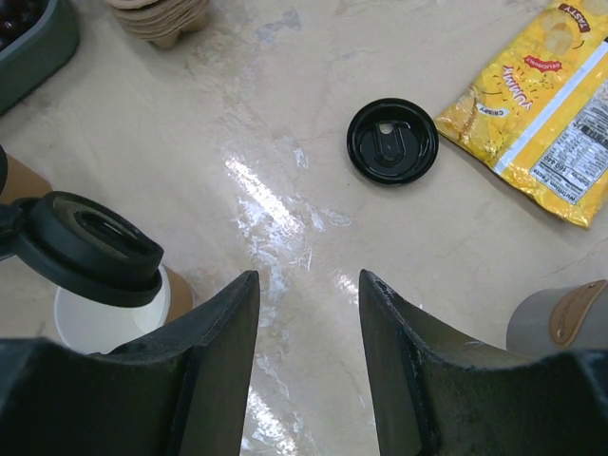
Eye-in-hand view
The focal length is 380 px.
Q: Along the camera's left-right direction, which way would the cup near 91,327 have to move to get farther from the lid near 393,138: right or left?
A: left
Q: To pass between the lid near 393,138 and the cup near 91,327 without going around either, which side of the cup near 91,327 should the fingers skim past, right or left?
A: right
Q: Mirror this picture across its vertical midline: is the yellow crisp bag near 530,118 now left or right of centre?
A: left
